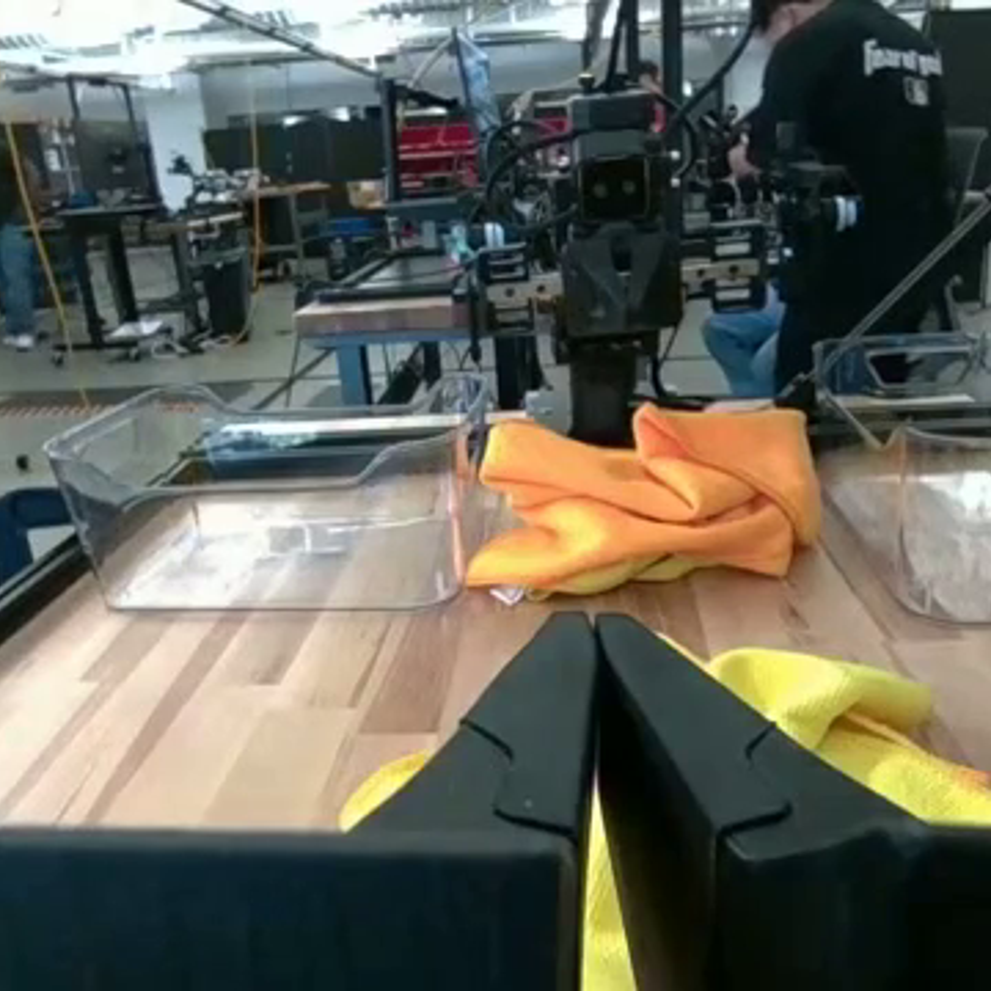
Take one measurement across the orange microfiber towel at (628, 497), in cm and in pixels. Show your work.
Actual size ≈ 18.0 cm
Opposite edges: (517, 509), (815, 479)
Size in the image = √((815 - 517)² + (509 - 479)²) = 300 px
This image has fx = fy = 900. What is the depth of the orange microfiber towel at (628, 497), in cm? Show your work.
Depth = focal length · actual size / size in the image = 900 · 18.0 / 300 = 54.0 cm
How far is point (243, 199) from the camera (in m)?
4.447
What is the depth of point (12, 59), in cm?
389.7
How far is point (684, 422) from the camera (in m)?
0.543
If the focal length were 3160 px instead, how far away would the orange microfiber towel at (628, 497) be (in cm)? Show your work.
Depth = focal length · actual size / size in the image = 3160 · 18.0 / 300 = 189.6 cm
